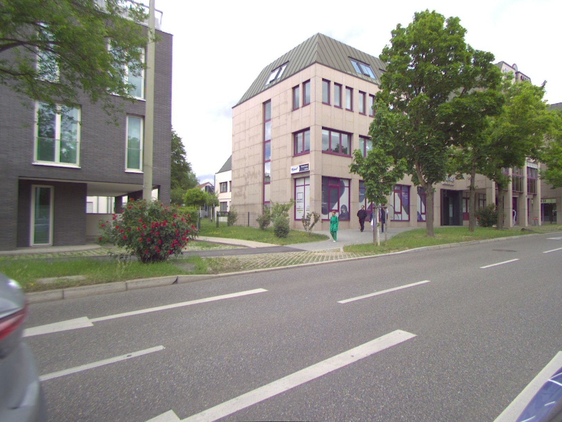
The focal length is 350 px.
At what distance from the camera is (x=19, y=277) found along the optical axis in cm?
626

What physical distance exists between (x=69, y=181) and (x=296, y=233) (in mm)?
11878

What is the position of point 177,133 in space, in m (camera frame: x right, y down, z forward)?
(-17.26, -12.48, 58.28)

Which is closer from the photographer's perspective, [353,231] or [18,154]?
[18,154]

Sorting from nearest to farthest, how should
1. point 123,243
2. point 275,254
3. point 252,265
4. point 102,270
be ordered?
point 102,270, point 123,243, point 252,265, point 275,254

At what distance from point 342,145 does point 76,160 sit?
19640 mm

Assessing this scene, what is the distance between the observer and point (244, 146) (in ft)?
103

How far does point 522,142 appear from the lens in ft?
74.3

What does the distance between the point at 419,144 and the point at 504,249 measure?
6.81 meters

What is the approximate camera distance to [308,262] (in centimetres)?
963

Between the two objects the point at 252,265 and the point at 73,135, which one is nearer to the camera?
the point at 252,265

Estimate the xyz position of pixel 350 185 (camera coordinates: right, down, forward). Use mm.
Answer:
(5126, -1847, 25845)

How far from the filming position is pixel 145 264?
7.65 m

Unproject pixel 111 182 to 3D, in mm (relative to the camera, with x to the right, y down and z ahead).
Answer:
(-8287, -1324, 16976)

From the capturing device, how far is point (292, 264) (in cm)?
919

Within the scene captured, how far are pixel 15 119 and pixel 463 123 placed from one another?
21.9 meters

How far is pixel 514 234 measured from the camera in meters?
20.1

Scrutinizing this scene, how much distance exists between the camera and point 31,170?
14297 millimetres

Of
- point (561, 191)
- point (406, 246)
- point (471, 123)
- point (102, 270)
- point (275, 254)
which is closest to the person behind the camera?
point (102, 270)

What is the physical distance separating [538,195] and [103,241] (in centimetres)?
4465

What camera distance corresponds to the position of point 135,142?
56.1ft

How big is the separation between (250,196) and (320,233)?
11127 mm

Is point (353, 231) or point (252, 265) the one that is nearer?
point (252, 265)
